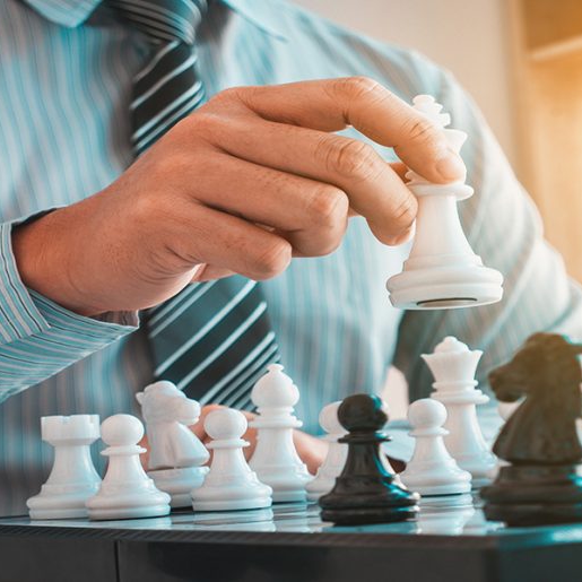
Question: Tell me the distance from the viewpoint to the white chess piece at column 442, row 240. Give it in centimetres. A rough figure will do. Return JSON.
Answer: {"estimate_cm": 66}

